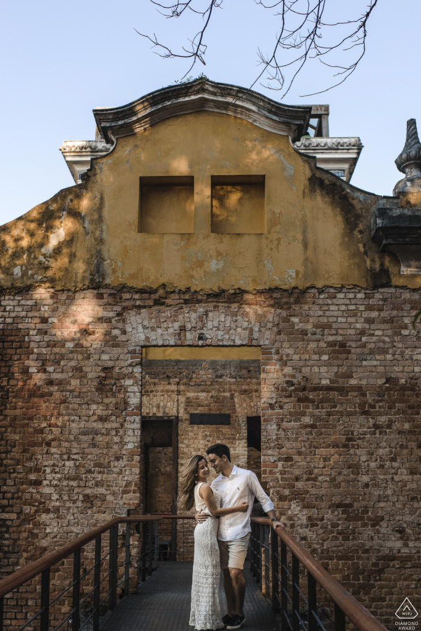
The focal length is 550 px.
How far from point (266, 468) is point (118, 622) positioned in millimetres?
2255

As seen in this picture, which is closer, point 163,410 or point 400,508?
point 400,508

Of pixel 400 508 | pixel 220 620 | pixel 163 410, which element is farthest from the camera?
pixel 163 410

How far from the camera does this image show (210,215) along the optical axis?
274 inches

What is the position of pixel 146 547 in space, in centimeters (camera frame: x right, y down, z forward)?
(-95, 348, 823)

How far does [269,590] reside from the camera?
6161 mm

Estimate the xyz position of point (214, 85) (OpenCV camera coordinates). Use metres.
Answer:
(0.06, -2.94, 7.02)

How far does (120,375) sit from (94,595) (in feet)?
8.13

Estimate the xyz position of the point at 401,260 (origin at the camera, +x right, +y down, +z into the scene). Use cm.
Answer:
(235, -68, 678)

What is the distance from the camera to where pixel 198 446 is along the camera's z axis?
12.5m

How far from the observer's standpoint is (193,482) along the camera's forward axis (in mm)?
4834

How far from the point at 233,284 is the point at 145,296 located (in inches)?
43.2

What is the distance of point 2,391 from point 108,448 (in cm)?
148

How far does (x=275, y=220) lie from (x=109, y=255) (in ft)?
7.02

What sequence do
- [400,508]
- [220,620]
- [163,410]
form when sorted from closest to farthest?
[220,620] < [400,508] < [163,410]

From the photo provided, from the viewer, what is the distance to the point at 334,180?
23.1 feet

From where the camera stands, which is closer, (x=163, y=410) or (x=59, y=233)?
(x=59, y=233)

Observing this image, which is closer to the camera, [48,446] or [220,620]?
[220,620]

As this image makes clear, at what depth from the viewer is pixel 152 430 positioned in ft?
47.0

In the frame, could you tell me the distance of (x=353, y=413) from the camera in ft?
21.3

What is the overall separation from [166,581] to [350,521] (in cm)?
302

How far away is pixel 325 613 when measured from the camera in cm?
608

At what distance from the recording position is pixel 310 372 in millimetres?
6585
